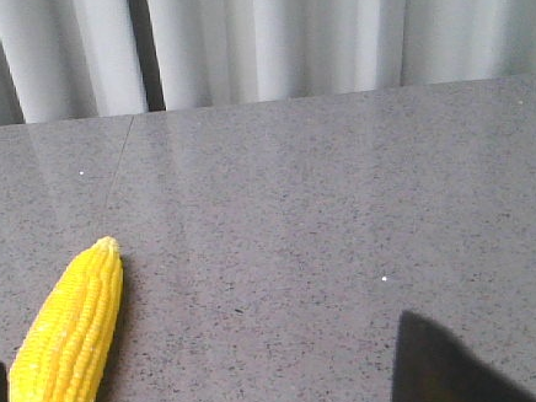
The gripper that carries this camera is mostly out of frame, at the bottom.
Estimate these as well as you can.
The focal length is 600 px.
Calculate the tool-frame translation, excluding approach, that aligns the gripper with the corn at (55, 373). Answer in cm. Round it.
8 cm left, then 13 cm down

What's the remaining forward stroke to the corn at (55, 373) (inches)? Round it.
7 in

